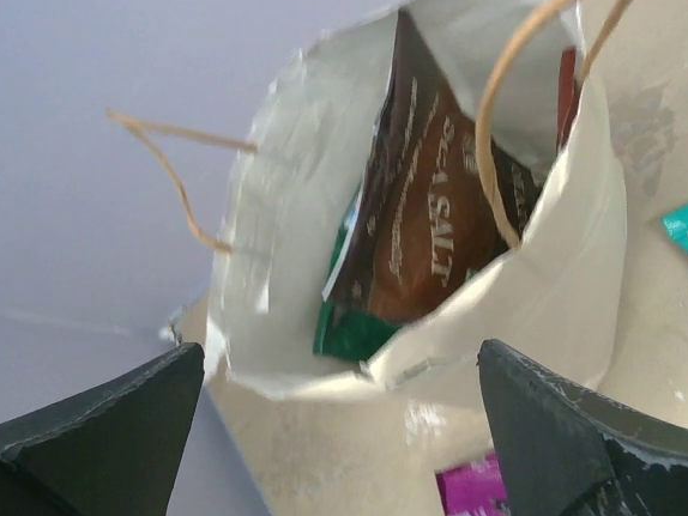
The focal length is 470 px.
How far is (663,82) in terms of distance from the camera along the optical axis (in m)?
0.450

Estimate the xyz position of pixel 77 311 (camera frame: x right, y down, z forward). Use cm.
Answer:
(-34.3, 7.0, 61.0)

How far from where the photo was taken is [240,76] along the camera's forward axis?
52.0 cm

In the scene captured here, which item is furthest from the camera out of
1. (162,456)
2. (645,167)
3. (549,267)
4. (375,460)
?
(375,460)

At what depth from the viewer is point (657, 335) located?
39.7 cm

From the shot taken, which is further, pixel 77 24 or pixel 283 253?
pixel 77 24

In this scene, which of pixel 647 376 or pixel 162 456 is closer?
pixel 162 456

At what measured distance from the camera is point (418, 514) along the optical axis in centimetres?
45.8

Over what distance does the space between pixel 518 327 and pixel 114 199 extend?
18.60 inches

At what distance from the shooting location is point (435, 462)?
1.519ft

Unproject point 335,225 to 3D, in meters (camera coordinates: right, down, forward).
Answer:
(-0.007, -0.027, 0.397)

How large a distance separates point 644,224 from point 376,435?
34.4 cm

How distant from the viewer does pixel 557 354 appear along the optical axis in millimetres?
300

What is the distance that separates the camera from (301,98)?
1.094ft

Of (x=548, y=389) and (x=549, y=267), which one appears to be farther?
(x=549, y=267)

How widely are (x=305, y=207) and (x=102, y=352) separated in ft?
1.326

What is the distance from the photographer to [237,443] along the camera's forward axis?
595 millimetres

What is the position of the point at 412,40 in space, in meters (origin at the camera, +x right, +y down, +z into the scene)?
(0.042, -0.133, 0.285)

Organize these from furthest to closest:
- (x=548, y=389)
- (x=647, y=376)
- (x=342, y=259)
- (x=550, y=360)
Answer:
1. (x=647, y=376)
2. (x=550, y=360)
3. (x=342, y=259)
4. (x=548, y=389)

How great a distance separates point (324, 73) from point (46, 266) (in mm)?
416

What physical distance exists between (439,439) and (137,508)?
1.354 ft

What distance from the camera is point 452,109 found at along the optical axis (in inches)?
12.62

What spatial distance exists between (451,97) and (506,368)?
0.250 m
